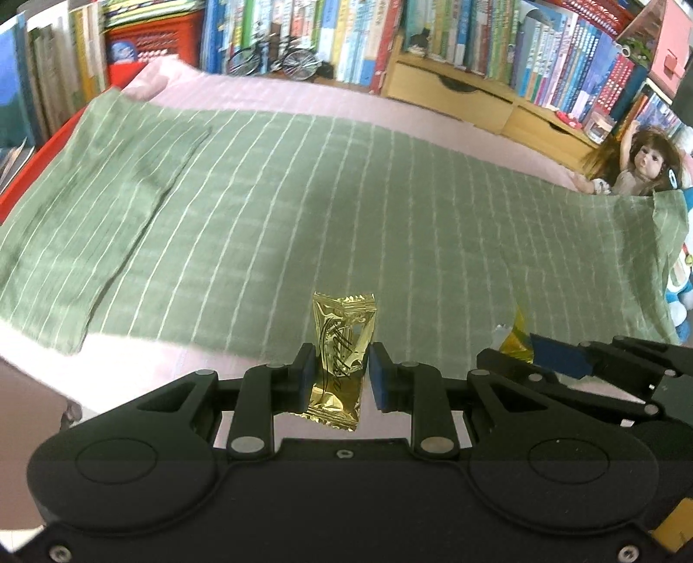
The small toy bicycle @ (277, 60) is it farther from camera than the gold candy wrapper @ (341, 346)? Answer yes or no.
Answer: yes
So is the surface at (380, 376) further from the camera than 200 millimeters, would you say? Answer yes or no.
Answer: no
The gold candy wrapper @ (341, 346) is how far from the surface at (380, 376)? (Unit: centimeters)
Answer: approx. 5.8 centimeters
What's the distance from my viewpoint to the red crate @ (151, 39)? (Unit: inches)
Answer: approx. 16.3 inches
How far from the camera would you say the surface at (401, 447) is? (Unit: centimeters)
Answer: approx. 6.1 centimeters
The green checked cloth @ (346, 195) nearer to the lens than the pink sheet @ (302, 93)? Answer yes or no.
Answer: yes
